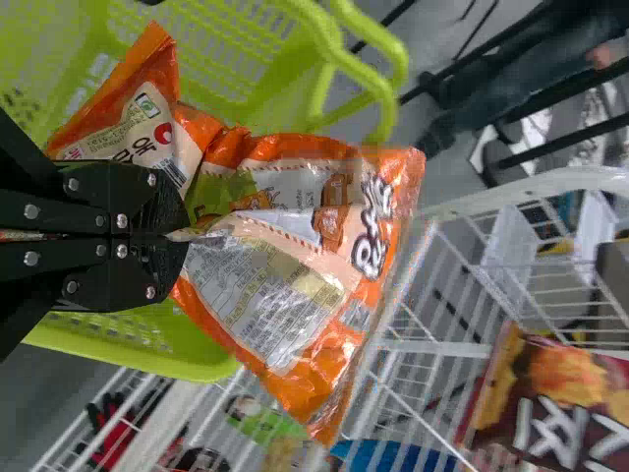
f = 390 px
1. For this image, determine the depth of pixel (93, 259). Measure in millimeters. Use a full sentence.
In camera coordinates, pixel (93, 259) has a depth of 120 mm.
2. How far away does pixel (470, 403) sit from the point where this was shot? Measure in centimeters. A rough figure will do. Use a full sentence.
Along the camera's viewing axis, pixel (470, 403) is 39 cm out.
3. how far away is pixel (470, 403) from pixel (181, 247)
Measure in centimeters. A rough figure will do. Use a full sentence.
Going straight from pixel (181, 247) to pixel (470, 403) covers 36 cm.
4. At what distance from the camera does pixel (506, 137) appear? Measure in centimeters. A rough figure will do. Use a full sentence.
Pixel (506, 137) appears at a camera distance of 235 cm.
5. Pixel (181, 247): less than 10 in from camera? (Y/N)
Y
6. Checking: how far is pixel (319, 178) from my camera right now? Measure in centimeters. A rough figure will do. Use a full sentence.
Pixel (319, 178) is at a depth of 19 cm.
